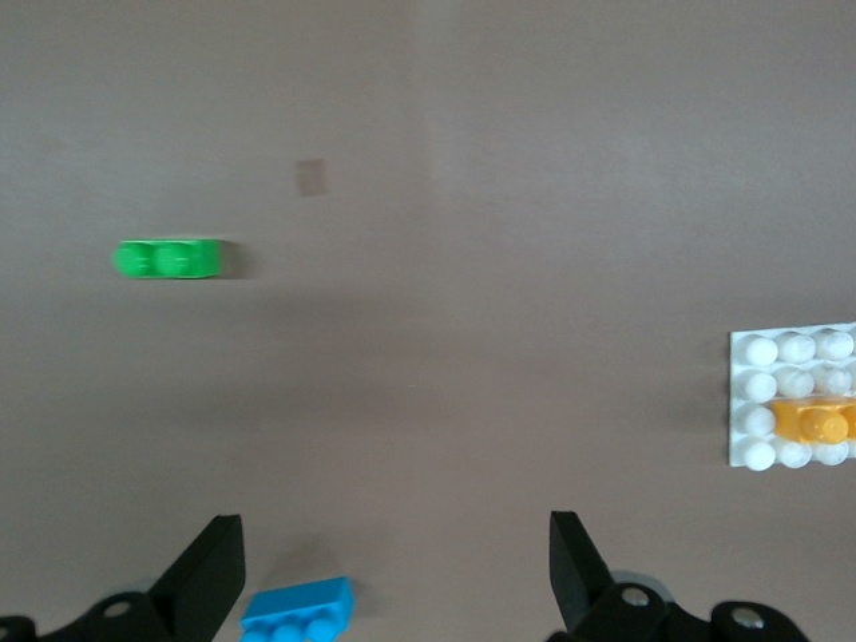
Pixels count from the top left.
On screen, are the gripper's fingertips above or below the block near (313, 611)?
above
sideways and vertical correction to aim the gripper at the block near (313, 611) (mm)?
left by 98 and down by 223
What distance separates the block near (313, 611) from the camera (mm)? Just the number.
469
